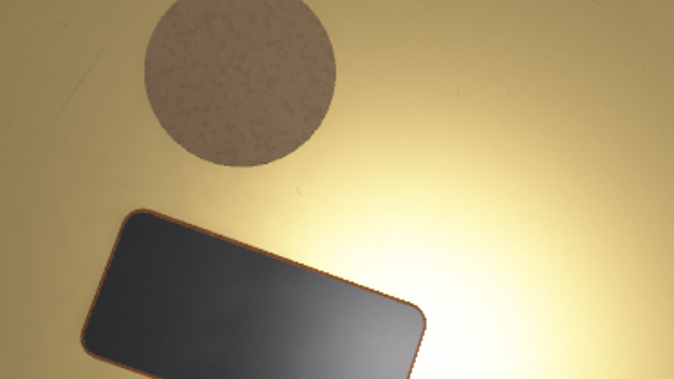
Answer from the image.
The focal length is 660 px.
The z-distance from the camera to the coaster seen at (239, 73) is 33.6 cm.
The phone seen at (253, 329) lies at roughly 31.7 cm from the camera.
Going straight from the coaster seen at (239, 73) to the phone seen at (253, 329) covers 12.9 cm.
